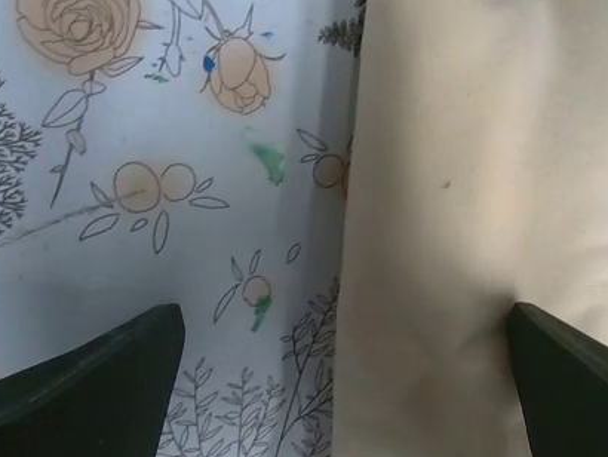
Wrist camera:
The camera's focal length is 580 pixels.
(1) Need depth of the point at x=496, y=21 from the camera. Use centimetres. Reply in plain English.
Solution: From the viewpoint of this photo, the point at x=496, y=21 is 14.6 cm away.
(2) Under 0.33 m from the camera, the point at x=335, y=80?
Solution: yes
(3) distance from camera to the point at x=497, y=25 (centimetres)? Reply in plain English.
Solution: The camera is separated from the point at x=497, y=25 by 14.5 cm.
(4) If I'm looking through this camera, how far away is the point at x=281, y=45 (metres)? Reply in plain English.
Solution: Looking through the camera, the point at x=281, y=45 is about 0.157 m away.
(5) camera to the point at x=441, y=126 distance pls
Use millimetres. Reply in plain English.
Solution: Looking through the camera, the point at x=441, y=126 is about 139 mm away.
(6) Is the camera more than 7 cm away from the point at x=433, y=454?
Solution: yes
